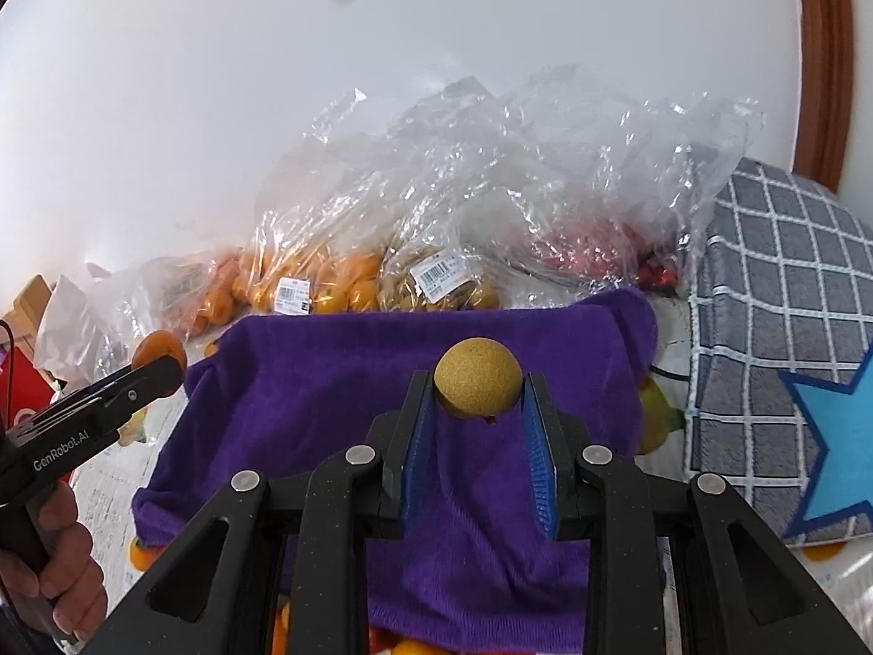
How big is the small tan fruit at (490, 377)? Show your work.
Real size: about 2.7 cm
Opposite edges: (434, 377), (522, 377)
Apparent size = 522 - 434 = 88 px
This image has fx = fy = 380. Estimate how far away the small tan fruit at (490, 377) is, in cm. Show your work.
Depth = focal length * real size / apparent size = 380 * 2.7 / 88 = 11.7 cm
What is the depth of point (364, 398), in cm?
26.8
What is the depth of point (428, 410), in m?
0.104
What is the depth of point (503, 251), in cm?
30.8
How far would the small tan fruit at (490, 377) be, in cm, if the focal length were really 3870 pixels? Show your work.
Depth = focal length * real size / apparent size = 3870 * 2.7 / 88 = 118.7 cm
